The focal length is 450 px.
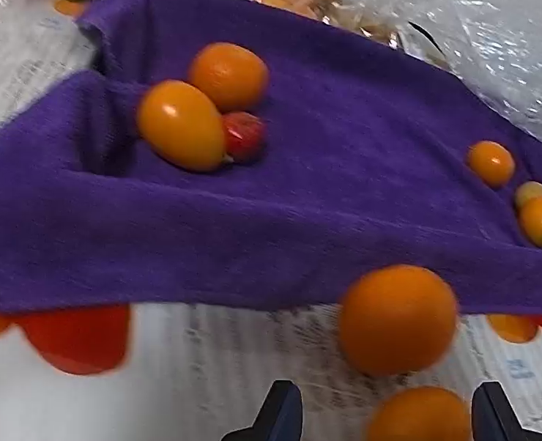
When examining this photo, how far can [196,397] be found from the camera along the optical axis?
0.130 meters

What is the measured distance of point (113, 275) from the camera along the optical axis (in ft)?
0.452

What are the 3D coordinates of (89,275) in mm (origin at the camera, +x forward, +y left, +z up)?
(134, 58, -15)

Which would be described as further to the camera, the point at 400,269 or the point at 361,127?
the point at 361,127

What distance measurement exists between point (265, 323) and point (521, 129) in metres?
0.293

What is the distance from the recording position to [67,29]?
257 mm

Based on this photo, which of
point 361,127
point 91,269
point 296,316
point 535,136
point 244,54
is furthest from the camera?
point 535,136

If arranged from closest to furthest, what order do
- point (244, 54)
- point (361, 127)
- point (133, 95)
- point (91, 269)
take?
point (91, 269), point (133, 95), point (244, 54), point (361, 127)

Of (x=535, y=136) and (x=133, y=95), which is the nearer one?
(x=133, y=95)

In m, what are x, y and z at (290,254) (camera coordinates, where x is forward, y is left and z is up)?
(0.151, -0.006, -0.011)

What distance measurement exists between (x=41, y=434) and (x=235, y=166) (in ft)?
0.457

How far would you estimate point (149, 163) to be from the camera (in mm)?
189

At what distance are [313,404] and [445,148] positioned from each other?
0.681 feet

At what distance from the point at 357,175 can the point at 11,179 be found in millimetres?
172

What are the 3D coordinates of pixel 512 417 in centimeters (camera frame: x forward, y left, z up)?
(8.4, -5.3, -4.5)

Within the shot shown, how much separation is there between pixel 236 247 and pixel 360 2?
1.038 feet

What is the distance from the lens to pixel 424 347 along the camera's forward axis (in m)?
0.136

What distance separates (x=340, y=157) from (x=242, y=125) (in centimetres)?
6.8

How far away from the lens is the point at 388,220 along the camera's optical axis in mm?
220

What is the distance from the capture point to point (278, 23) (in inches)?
11.60

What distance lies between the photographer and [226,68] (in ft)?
0.720

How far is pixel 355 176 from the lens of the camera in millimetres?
237
